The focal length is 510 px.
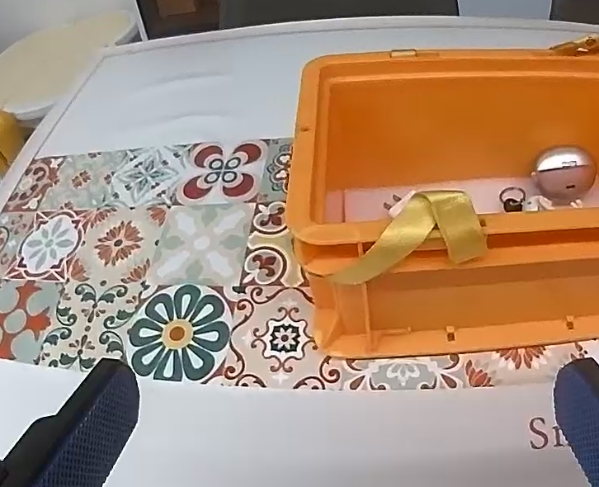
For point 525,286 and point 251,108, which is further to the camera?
point 251,108

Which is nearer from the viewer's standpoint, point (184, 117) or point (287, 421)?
point (287, 421)

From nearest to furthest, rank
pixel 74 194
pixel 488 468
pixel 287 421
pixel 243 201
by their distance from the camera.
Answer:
1. pixel 488 468
2. pixel 287 421
3. pixel 243 201
4. pixel 74 194

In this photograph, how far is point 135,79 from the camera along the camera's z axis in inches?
27.92

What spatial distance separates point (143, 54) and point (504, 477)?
76.5 centimetres

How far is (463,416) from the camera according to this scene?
0.332 metres

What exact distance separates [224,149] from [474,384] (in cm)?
36.8

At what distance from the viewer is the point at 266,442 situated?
34.3 centimetres

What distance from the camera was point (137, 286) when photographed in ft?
1.485

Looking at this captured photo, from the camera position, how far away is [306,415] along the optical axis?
1.155 ft

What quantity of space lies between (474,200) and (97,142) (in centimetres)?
46.6

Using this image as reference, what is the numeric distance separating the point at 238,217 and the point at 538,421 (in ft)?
1.063

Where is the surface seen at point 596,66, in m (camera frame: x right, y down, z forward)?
(0.245, -0.147, 0.351)

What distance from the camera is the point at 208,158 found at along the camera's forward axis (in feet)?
1.825

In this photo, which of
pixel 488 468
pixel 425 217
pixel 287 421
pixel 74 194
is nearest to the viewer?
pixel 425 217

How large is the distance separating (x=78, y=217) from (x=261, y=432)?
12.77 inches

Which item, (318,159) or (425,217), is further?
(318,159)

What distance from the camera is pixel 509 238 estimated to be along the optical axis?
0.872 feet

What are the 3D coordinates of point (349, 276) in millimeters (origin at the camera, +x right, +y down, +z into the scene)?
(28, 18, 282)

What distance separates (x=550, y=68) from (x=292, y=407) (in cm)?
33.5

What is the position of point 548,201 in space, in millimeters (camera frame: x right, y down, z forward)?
(226, -37, 422)

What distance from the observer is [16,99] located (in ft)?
4.192

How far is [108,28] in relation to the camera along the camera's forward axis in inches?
58.32
